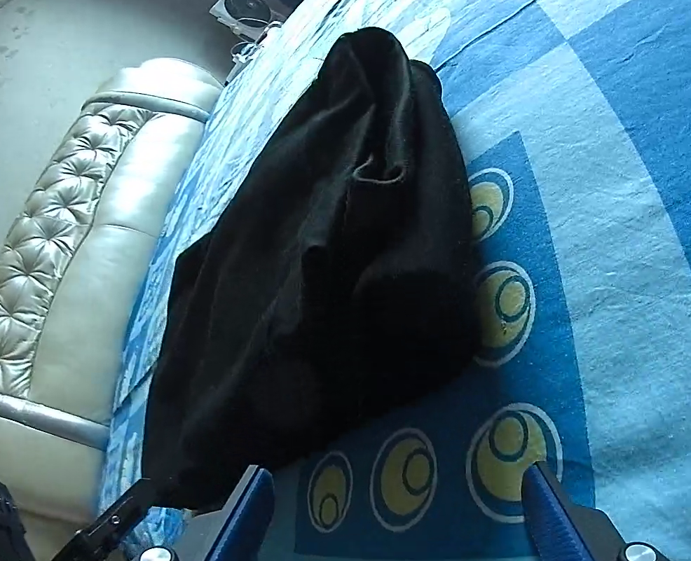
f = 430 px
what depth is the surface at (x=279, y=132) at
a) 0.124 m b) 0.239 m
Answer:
b)
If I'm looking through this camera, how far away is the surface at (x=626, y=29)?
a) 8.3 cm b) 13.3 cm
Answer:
b)
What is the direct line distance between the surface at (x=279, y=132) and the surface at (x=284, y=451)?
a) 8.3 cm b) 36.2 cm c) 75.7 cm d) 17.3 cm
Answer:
d)
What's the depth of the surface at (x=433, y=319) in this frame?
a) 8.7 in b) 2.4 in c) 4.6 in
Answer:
c)
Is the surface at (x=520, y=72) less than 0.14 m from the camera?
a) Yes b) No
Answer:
b)
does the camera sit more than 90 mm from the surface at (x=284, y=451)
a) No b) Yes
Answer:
b)
